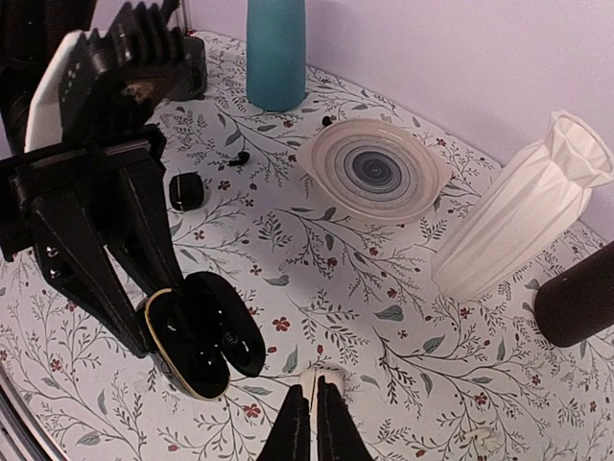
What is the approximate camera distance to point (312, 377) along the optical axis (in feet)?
0.983

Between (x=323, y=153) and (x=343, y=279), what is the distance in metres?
0.183

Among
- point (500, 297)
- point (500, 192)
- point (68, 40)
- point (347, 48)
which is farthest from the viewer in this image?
point (347, 48)

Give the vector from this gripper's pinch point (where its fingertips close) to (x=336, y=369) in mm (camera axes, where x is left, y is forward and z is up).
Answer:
(-27, 220, -92)

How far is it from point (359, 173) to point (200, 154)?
0.227 m

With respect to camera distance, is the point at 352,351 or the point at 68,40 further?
the point at 352,351

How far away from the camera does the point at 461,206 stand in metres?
0.439

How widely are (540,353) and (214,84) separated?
0.663 m

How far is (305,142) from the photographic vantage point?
437 millimetres

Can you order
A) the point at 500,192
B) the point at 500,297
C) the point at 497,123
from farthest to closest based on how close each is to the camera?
1. the point at 497,123
2. the point at 500,297
3. the point at 500,192

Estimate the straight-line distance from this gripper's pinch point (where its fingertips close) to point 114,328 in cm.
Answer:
9.3

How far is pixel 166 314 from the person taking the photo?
12.3 centimetres

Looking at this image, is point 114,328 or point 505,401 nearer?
point 114,328

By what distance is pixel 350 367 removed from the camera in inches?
12.40

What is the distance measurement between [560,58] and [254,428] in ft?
1.941

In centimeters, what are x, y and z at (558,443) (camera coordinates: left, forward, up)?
(-31.5, 26.5, -27.0)

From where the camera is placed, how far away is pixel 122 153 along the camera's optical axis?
138 mm

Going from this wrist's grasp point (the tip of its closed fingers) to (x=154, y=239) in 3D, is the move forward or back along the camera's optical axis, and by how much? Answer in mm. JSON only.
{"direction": "forward", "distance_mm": 44}

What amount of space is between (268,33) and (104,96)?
14.80 inches

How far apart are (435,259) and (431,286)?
33 mm

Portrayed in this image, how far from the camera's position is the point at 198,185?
15.49 inches

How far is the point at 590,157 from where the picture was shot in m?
0.196

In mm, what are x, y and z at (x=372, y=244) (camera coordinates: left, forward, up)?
(-78, 393, -20)

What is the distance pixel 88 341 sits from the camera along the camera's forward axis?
11.61 inches

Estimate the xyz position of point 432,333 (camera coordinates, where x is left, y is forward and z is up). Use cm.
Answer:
(-14.0, 33.9, -11.9)

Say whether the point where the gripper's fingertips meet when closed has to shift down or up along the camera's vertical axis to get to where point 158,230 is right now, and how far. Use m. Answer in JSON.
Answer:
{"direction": "up", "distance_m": 0.051}

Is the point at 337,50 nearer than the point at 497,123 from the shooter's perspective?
No
